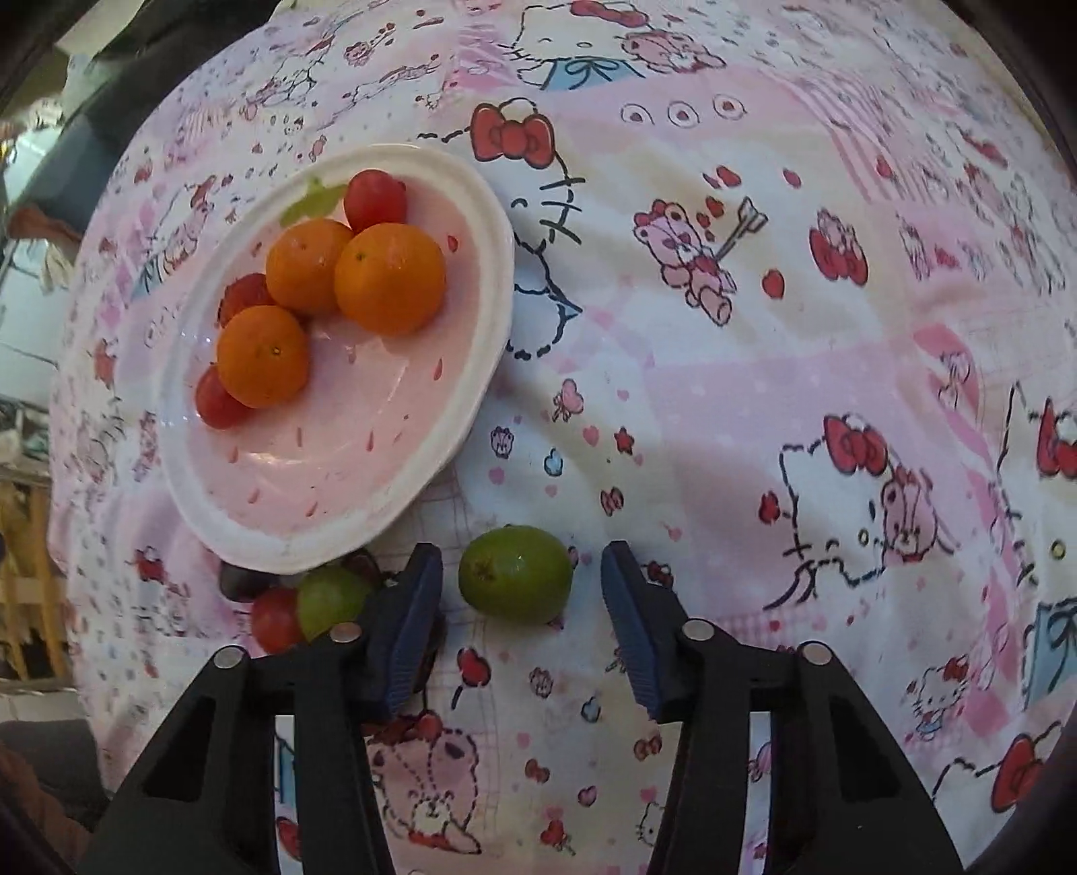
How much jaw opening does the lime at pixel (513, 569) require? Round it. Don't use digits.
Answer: three centimetres
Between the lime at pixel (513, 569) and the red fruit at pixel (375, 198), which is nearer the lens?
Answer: the lime
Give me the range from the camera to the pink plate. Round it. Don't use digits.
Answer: sixteen centimetres
